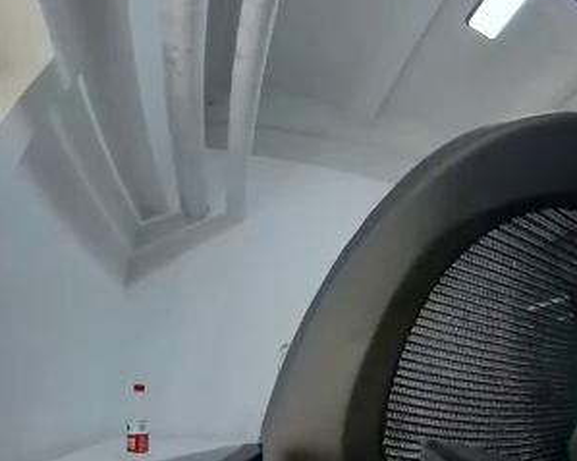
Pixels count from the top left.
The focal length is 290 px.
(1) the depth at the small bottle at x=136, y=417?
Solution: Roughly 0.68 m.
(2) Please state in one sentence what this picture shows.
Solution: The picture shows a tilted view of a white-walled room with a dark mesh chair back in the foreground and a bottle with a red cap and red label farther away.
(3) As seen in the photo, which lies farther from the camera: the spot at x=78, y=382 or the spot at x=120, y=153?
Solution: The spot at x=120, y=153 lies farther out.
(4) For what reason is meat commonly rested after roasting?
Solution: Resting helps the meat retain its juices when it is carved.
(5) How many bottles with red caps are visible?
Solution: One bottle with a red cap is visible.
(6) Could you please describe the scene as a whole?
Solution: The scene is an indoor space with pale walls, seen from a low angle looking up towards the ceiling, where pipes or ducts and a bright light are visible. A dark, curved frame with ribbed mesh fills much of the right side. A small bottle with a red cap and a red and white label stands near the lower left.
